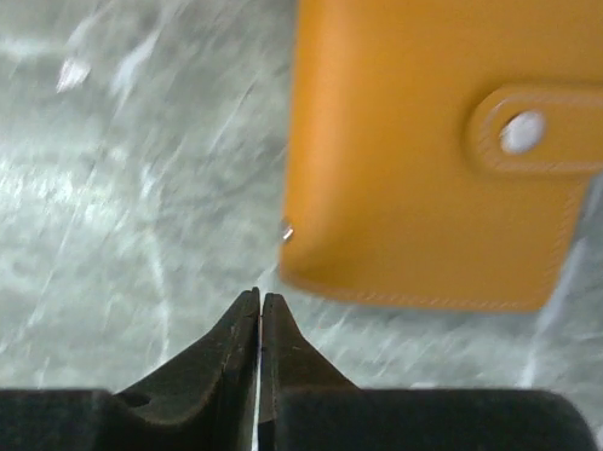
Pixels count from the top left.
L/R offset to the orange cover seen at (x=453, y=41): right: 1.8 inches
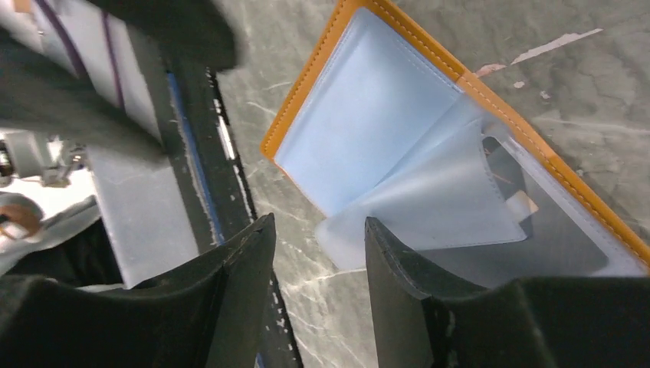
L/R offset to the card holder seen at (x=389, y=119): right: 1.2 inches
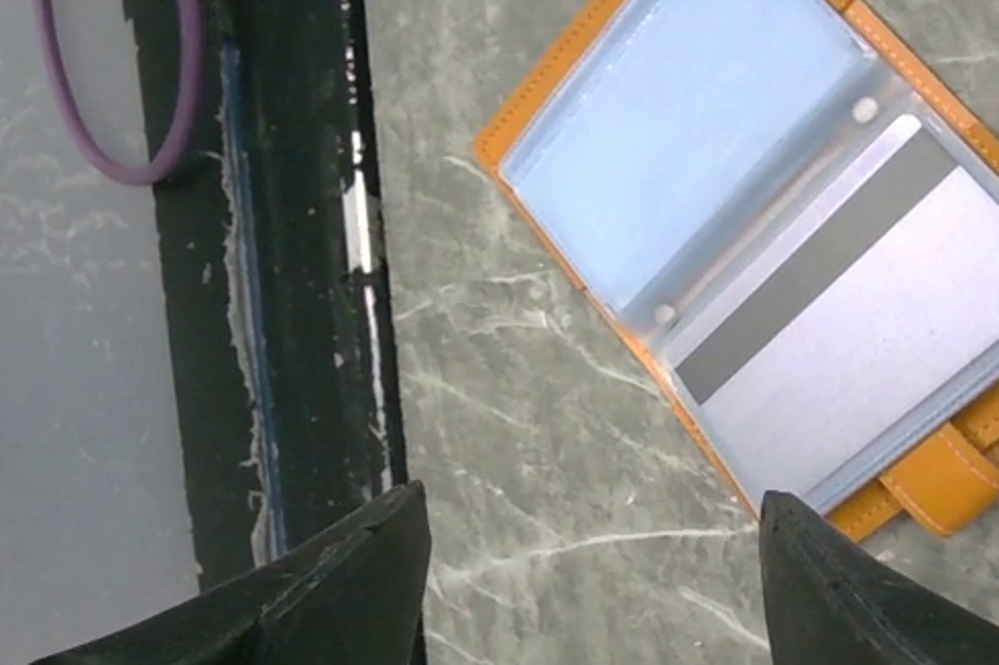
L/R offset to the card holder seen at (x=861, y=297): right: 2.4 inches
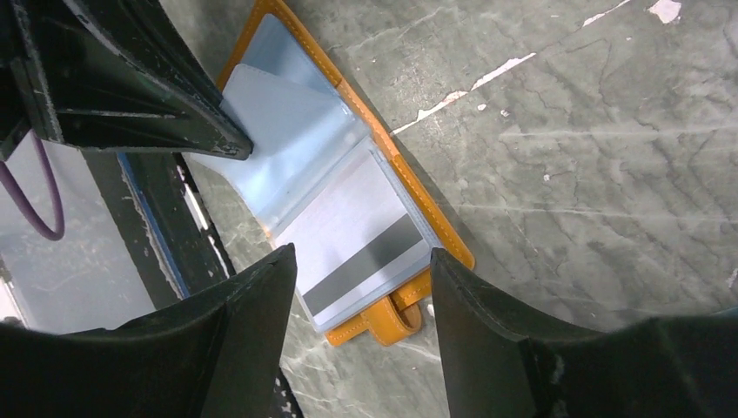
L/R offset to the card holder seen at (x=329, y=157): left: 0.7 inches
